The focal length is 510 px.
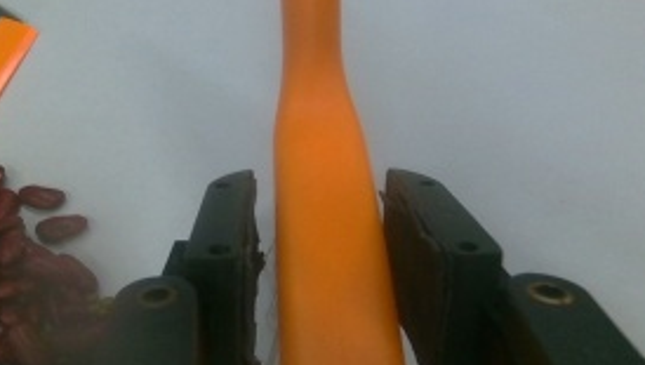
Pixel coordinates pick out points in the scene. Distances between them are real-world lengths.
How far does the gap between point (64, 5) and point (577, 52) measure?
239 mm

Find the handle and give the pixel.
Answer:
(323,170)

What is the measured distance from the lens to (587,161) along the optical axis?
209 millimetres

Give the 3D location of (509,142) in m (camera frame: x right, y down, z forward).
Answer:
(0.074, -0.016, 0.211)

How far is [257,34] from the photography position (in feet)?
0.76

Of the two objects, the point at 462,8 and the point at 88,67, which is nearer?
the point at 88,67

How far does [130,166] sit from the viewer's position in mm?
186

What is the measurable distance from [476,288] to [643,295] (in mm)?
138

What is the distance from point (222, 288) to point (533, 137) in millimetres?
175

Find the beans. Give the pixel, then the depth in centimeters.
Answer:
[5, 262], 14.8 centimeters

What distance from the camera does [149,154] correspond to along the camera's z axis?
0.19 meters

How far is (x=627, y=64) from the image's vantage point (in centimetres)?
24.2

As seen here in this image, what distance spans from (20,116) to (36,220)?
0.166ft

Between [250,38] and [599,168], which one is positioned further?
[250,38]

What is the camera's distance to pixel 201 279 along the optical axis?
0.07 m

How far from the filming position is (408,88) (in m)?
0.22

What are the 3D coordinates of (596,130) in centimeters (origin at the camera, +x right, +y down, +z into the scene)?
(11.1, -2.1, 21.8)

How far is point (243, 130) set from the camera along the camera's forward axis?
20.0cm

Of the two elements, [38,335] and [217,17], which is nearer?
[38,335]
